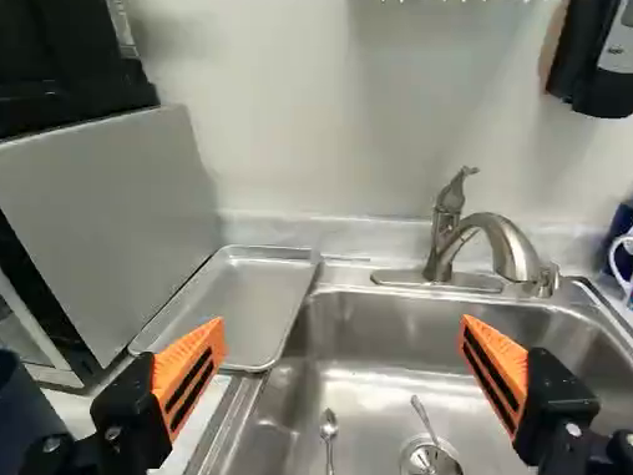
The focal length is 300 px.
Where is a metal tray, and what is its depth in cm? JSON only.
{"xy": [256, 287], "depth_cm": 60.4}
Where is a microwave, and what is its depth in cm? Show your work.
Position in the image: (70, 231)
Edge pixels: (45, 132), (91, 383)
Size in pixels = sqrt((91 - 45)^2 + (383 - 132)^2) = 255 px
Physical size ≈ 31.1 cm
Depth = focal length * physical size / size in pixels = 300 * 31.1 / 255 = 36.6 cm
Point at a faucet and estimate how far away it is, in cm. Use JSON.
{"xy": [516, 259], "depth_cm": 34.2}
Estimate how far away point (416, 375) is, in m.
0.635
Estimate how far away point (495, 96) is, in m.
0.521
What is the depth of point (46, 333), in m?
0.327
